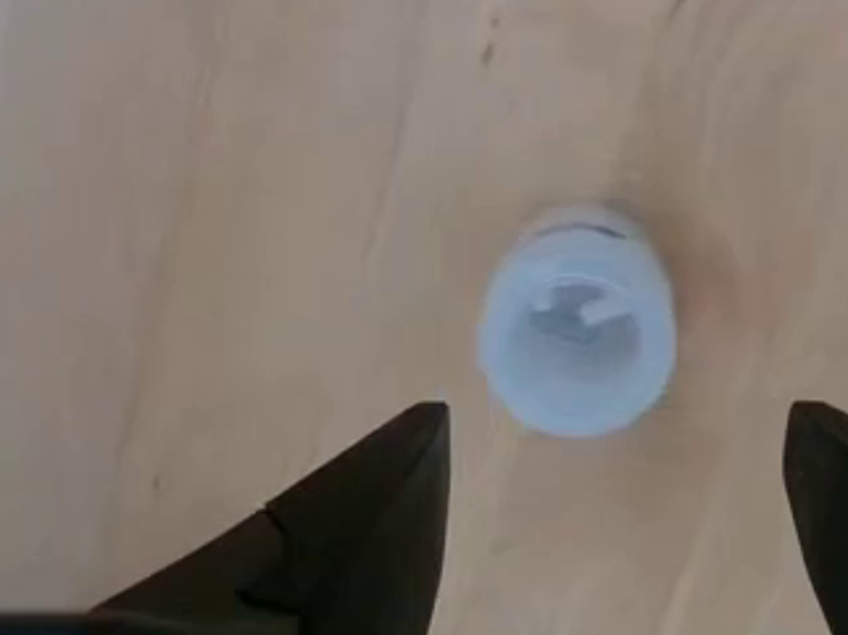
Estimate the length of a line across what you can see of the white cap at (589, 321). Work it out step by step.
Actual size ≈ 3.0 cm
Edge pixels: (483, 321), (672, 321)
Apparent size = 672 − 483 = 189 px
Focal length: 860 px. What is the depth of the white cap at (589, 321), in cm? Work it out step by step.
Distance = focal length × actual size / apparent size = 860 × 3.0 / 189 = 13.7 cm
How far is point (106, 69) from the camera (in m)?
0.191
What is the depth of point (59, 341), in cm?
20.7
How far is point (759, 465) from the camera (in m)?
0.201
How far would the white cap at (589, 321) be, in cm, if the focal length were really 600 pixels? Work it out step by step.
Distance = focal length × actual size / apparent size = 600 × 3.0 / 189 = 9.5 cm
